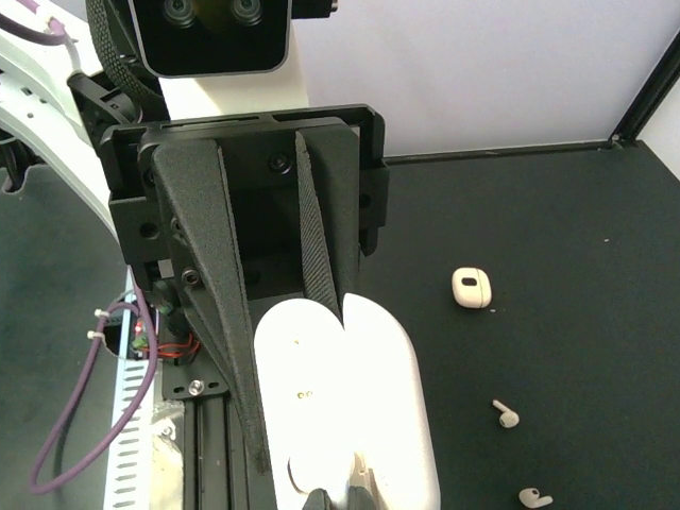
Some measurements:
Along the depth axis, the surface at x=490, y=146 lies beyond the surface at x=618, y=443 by 33.9 centimetres.
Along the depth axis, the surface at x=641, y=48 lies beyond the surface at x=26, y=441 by 29.8 centimetres.
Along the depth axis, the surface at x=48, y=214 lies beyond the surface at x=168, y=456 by 17.5 centimetres.
